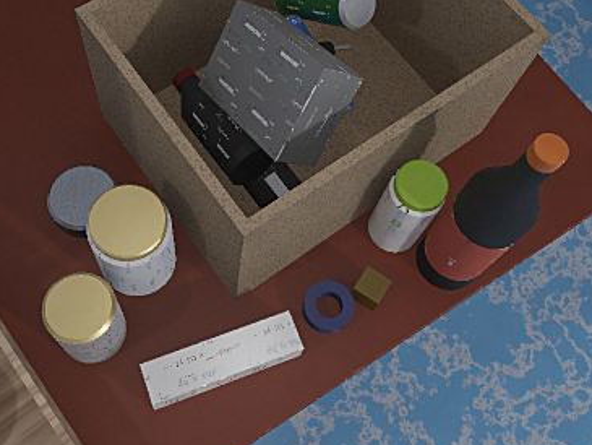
**From the camera, how far is the bottle at (219, 132)? Use centimeters. Tell me briefly.**
Approximately 81.0 cm.

**In terms of distance from the camera, does the spot at pixel (461, 122) exceed the box at (278, 83)?**
Yes

**Compare the depth of the spot at pixel (242, 177) and the spot at pixel (65, 20); which is closer to the camera? Tell me briefly.**
It looks like the spot at pixel (242, 177) is nearer.

**Work out how far the bottle at (219, 132) is from the jar at (407, 205). Use centimeters. Tell me briefly.**
22.2 cm or so.

**distance from camera to the jar at (407, 205)? Use centimeters. Tell me briefly.**
Its depth is about 77.9 cm.

**Depth of the spot at pixel (411, 382) from the viewer? Use centimeters. Tell me briefly.**
Around 176.2 cm.

**How far is the spot at pixel (111, 52) from where the picture was taken? Use centimeters. Tell me briefly.**
The camera is 71.1 cm from the spot at pixel (111, 52).

